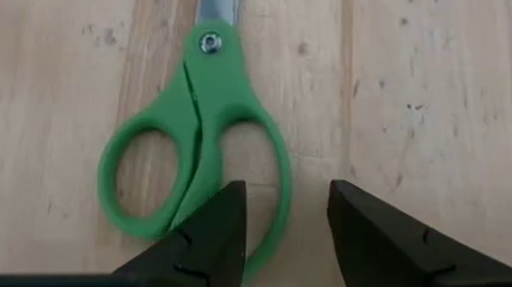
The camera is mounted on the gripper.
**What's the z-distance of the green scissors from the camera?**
0.115 m

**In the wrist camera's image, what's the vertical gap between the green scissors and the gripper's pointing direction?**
up by 0.023 m

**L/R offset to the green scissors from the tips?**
left by 0.023 m

